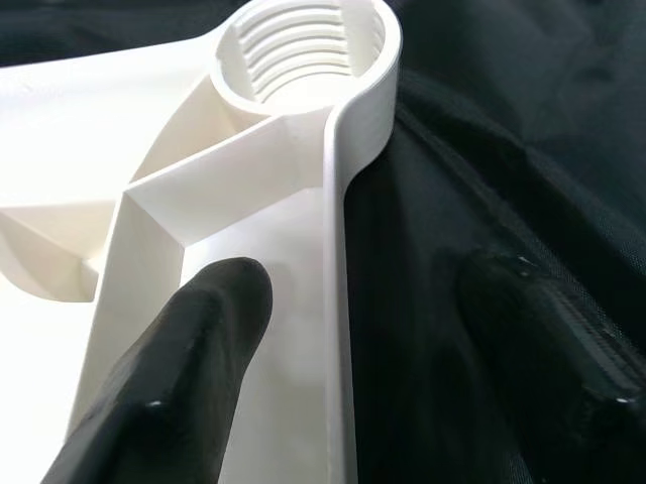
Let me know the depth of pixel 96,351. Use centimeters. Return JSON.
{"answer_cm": 9.4}
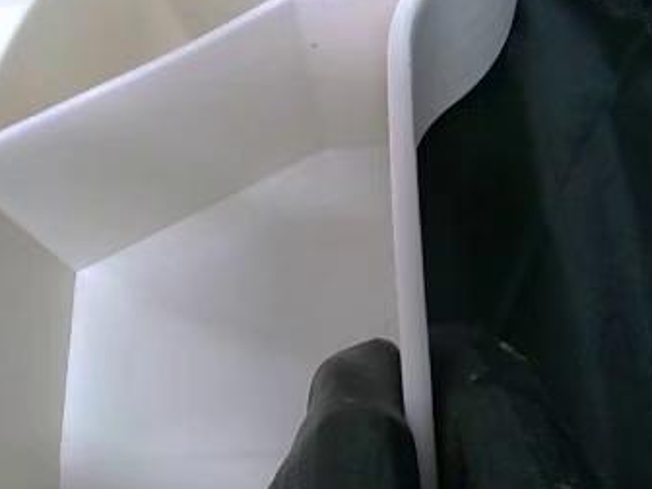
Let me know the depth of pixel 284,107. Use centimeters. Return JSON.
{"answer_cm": 12.4}
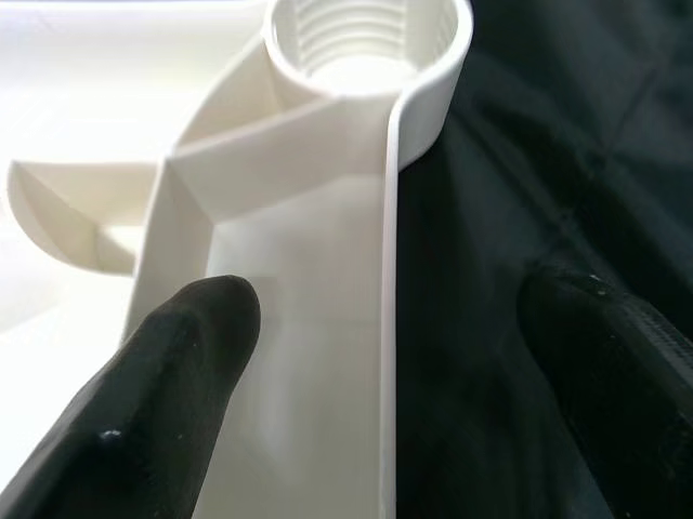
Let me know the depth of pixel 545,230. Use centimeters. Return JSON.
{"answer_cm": 12.9}
